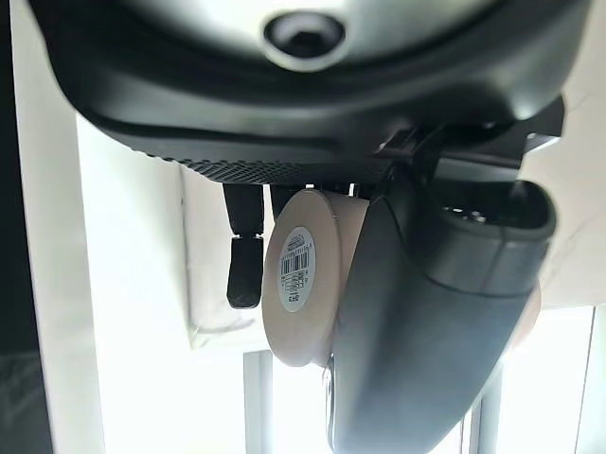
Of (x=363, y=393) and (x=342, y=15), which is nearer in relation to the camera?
(x=342, y=15)

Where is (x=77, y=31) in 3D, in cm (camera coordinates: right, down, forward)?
(-3.7, -3.2, 4.3)

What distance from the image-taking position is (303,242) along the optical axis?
4.07 inches

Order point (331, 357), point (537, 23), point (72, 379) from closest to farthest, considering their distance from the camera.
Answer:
point (537, 23)
point (331, 357)
point (72, 379)

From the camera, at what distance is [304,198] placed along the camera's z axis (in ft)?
0.35

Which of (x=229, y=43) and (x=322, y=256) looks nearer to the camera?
(x=229, y=43)

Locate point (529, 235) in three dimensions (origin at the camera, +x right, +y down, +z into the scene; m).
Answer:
(0.039, -0.001, 0.052)

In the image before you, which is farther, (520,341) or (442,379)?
(520,341)

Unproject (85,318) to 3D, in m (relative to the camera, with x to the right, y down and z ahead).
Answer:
(-0.197, 0.067, 0.242)

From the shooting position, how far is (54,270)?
229 millimetres

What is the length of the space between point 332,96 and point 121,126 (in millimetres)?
43

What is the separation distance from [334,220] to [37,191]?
258 mm

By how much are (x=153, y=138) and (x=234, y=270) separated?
10.2cm

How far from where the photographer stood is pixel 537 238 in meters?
0.05

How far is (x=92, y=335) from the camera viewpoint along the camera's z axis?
0.24 metres

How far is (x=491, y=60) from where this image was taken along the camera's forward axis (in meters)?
0.04

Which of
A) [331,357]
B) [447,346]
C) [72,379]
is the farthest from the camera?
[72,379]

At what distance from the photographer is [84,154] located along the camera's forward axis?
0.24m

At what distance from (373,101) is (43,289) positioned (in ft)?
0.97

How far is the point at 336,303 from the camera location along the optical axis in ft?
0.28

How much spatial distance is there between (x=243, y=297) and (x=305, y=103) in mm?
119

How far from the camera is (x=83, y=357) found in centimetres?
24.4

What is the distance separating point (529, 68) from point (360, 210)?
55mm
